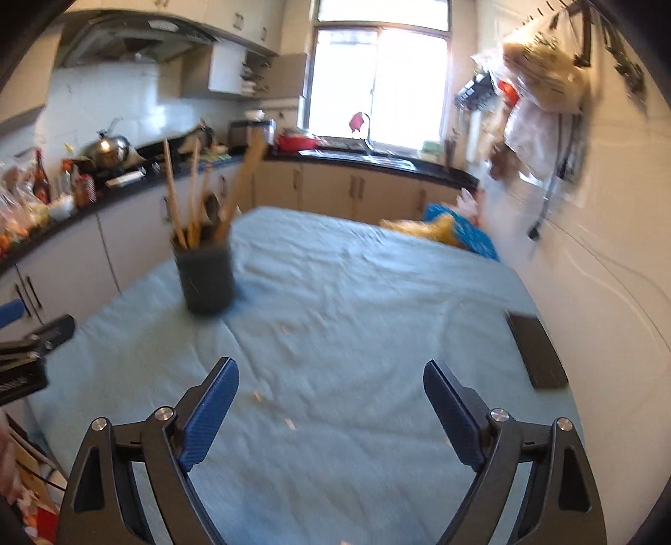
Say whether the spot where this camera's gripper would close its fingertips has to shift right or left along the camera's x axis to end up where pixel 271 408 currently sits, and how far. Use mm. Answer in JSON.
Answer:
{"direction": "left", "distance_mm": 55}

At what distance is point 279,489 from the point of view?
15.0cm

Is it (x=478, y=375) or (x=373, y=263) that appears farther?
(x=373, y=263)

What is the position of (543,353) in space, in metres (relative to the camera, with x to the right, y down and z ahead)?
(0.321, 0.097, 0.282)

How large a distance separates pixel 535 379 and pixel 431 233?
71.6 cm

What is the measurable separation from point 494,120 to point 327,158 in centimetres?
97.3

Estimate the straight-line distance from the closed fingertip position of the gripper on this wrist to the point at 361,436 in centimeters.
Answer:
11.9

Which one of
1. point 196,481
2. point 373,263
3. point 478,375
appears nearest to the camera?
point 196,481

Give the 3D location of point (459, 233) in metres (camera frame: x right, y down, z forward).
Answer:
(0.489, -0.214, 0.873)

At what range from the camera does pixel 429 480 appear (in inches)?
6.33

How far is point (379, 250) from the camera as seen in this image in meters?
0.51

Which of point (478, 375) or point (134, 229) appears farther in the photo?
point (134, 229)

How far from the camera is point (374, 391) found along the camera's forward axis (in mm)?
242

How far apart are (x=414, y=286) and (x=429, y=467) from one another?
11.50 inches

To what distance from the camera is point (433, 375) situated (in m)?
0.10

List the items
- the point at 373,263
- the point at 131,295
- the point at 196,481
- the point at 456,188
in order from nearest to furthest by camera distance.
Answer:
the point at 196,481 < the point at 131,295 < the point at 373,263 < the point at 456,188

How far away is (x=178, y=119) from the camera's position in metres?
1.27

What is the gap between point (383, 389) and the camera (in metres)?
0.24

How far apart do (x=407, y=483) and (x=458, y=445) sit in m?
0.14

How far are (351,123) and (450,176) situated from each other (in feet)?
2.47

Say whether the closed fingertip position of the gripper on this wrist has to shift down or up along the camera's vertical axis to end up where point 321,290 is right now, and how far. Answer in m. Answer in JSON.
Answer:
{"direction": "up", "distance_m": 0.035}

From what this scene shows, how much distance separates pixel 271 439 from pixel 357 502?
0.295 feet

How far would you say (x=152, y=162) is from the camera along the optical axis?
3.232 ft

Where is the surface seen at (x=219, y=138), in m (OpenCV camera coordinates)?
(-0.937, -1.272, 1.741)

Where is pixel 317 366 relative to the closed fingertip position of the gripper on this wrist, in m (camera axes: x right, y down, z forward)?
(-0.015, 0.044, 0.134)

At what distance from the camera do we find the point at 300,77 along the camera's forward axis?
155.4cm

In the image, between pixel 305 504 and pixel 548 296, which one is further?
pixel 548 296
